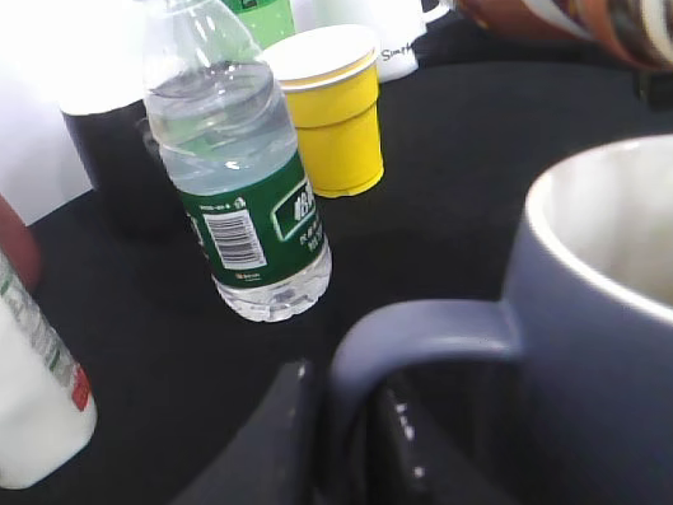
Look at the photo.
[request] whether the surface at [209, 110] is farther from the viewer than the yellow cup near [332, 112]
Return JSON.
[reply] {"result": false}
[request] Looking at this photo, what's the depth of the surface at [208, 13]? I need it in inches. A rough figure will do. Return JSON.
[reply] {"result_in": 10}
[request] how far away is the surface at [302, 141] from the camera in this shot
I need it in inches. A rough figure will do. Return JSON.
[reply] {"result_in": 14}
[request] Which one's further back, the surface at [639, 135] or the surface at [171, 458]? Return JSON.
[reply] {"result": "surface at [639, 135]"}
[request] From where this photo was taken, how far away is the surface at [139, 200]? I need it in inches. A rough figure will do. Return JSON.
[reply] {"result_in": 15}
[request] Along the viewing direction, how far away is the surface at [258, 377]? I need it in inches. A rough figure will do. Return JSON.
[reply] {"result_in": 11}
[request] Please give distance of the surface at [208, 13] from the yellow cup near [332, 112]. I need it in inches. A rough figure will do. Return JSON.
[reply] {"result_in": 5}
[request] Could you work out the distance between the surface at [209, 110] and the surface at [302, 141]? I need it in inches. A rough figure will do. Return JSON.
[reply] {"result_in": 5}
